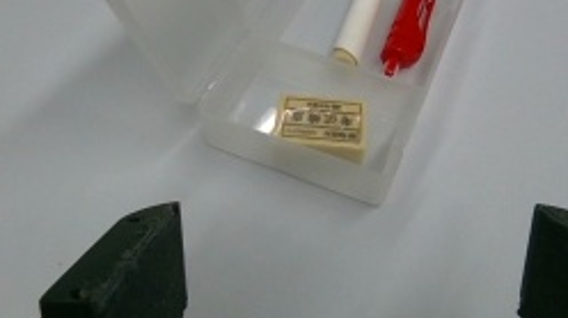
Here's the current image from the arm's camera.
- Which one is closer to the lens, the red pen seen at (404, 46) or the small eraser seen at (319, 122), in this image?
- the small eraser
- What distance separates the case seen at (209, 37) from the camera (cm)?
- roughly 18.3 cm
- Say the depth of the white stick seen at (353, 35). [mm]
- roughly 206 mm
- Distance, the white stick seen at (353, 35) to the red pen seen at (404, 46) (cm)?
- roughly 2.1 cm
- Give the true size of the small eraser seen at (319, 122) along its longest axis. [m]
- roughly 0.032 m
